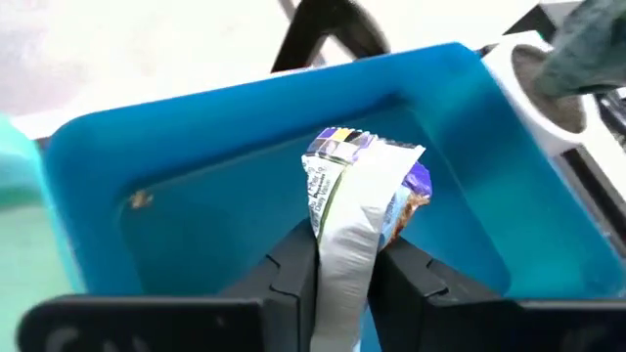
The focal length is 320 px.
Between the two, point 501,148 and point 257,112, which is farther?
point 501,148

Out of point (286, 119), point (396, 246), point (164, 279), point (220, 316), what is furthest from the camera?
point (286, 119)

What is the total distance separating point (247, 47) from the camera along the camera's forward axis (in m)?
1.310

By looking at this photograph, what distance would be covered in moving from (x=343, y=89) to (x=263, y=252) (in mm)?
115

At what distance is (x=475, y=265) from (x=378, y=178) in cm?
20.4

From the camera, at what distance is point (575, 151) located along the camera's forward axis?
32.3cm

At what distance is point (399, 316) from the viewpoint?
6.9 centimetres

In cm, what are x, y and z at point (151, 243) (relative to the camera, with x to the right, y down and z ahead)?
(-9.0, 3.6, 17.3)

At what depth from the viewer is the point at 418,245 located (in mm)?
229

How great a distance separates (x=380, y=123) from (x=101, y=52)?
3.915 feet

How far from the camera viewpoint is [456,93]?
244 millimetres

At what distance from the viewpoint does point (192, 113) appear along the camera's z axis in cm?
15.0

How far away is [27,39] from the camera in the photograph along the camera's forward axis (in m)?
1.000

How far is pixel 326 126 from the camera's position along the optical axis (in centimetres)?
23.4

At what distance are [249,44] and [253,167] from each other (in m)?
1.261

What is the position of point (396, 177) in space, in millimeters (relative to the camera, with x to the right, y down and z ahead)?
(20, 0, 77)

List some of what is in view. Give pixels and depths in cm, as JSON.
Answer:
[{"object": "silvery-blue granola bar", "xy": [357, 199], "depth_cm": 7.6}, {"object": "blue bin", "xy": [177, 206], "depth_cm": 18.5}]

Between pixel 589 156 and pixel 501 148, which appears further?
pixel 589 156
